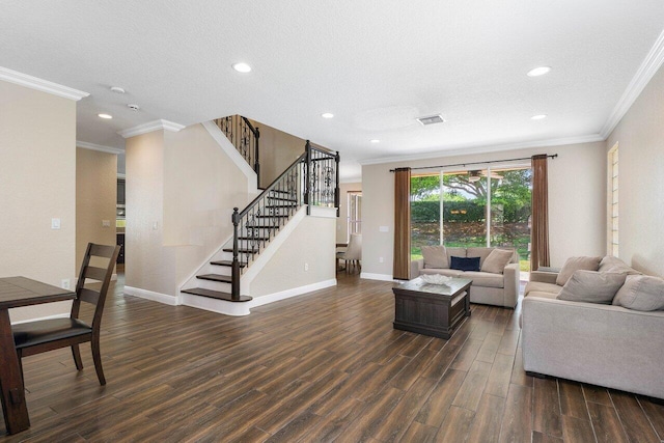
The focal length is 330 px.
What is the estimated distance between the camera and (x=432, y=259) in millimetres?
6070

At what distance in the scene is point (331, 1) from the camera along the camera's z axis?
88.5 inches

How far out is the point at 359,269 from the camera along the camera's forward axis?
30.6ft

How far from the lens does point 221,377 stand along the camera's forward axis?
2658 mm

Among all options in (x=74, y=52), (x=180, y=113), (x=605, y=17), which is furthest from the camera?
(x=180, y=113)

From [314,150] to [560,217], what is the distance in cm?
466

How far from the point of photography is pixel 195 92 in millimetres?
3861

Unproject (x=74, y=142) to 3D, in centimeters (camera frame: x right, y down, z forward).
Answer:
(-318, -97, 404)

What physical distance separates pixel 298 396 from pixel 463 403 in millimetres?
1167

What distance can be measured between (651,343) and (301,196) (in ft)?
17.8

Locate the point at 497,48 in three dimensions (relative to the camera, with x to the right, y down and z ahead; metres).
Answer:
(1.42, -1.49, 2.81)

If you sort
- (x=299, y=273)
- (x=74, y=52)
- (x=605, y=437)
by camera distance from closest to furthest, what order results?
1. (x=605, y=437)
2. (x=74, y=52)
3. (x=299, y=273)

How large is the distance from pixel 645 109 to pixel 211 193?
235 inches

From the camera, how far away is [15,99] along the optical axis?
11.6 ft

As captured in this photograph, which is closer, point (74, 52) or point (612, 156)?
point (74, 52)

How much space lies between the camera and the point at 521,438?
6.27 feet

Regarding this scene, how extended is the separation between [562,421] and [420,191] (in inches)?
223

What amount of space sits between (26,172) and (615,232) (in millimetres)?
7849

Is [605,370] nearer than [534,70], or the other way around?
[605,370]

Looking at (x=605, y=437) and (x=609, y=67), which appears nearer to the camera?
(x=605, y=437)

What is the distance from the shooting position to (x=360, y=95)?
3904 millimetres

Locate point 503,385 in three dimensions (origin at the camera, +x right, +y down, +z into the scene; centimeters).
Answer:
(135, 129, 257)

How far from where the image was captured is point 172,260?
5.05 metres
